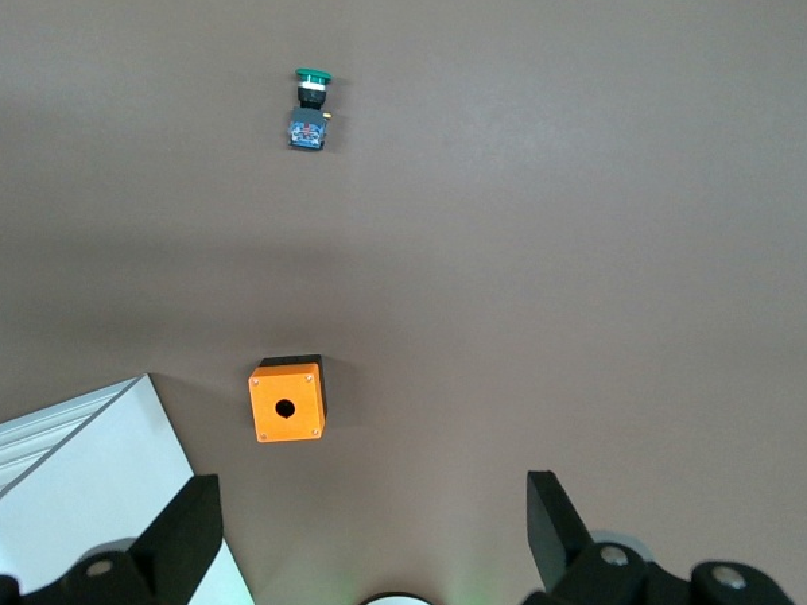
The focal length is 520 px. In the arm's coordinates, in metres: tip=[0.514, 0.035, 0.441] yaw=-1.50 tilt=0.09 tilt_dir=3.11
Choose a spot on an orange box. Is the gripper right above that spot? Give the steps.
Orange box: pixel (287, 384)
Going straight down, the gripper lands at: (398, 264)
Gap right in the image ≈ -0.123 m
Gap up in the image ≈ -0.122 m
Image right, in the arm's axes = (cos(yaw), sin(yaw)) = (cos(-1.50), sin(-1.50)) = (0.071, -0.997)
Image up, in the arm's axes = (-sin(yaw), cos(yaw)) = (0.997, 0.071)
Move = gap right × image right + gap up × image up = -0.123 × (0.071, -0.997) + (-0.122) × (0.997, 0.071) = (-0.130, 0.114) m
New position = tip + move = (0.514, 0.035) + (-0.130, 0.114) = (0.384, 0.149) m
Distance to move = √((-0.130)² + 0.114²) = 0.173 m
Lined up (within 0.02 m)? 0.173 ≥ 0.02, so no
